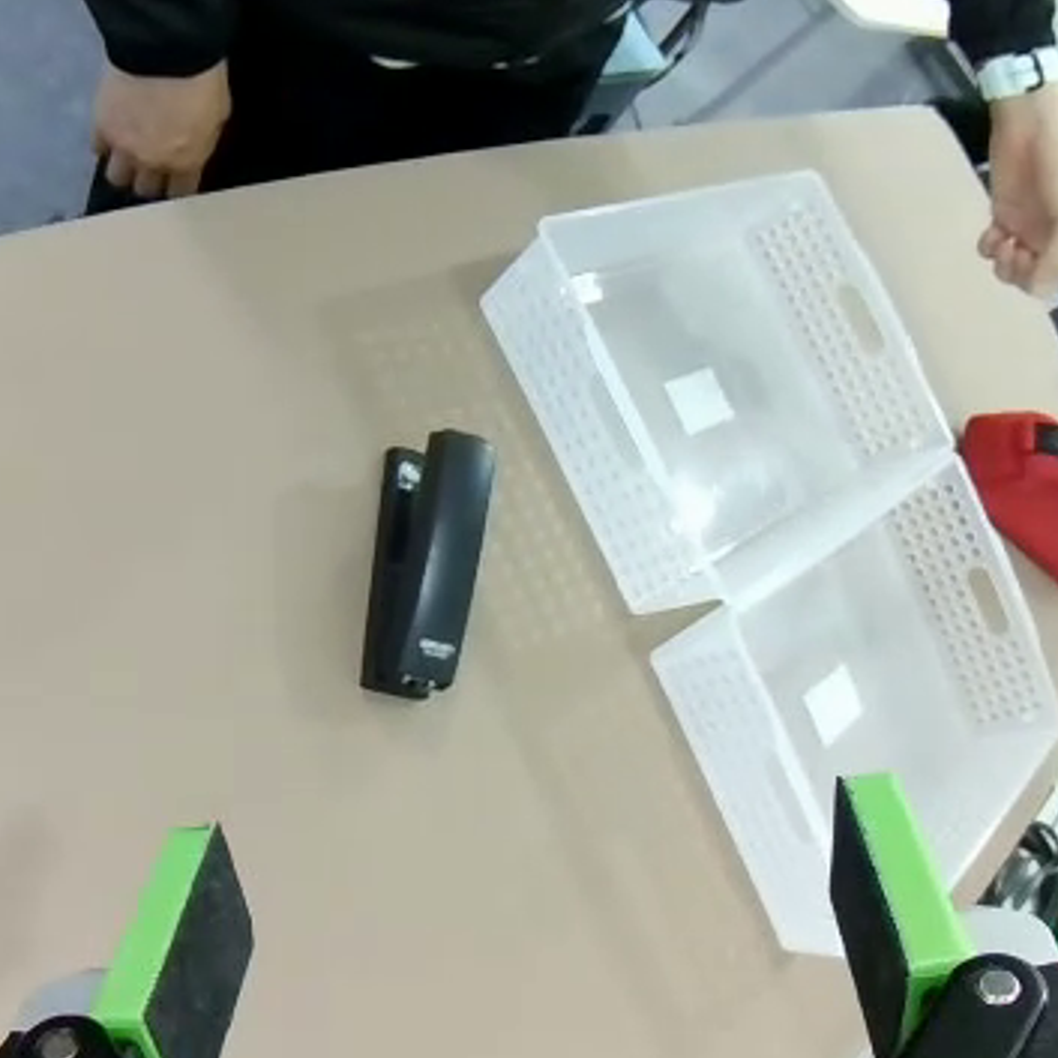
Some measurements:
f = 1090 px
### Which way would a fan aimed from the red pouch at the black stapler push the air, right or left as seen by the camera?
left

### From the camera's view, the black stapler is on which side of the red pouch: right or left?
left

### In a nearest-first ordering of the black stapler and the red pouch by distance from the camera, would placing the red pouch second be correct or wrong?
correct

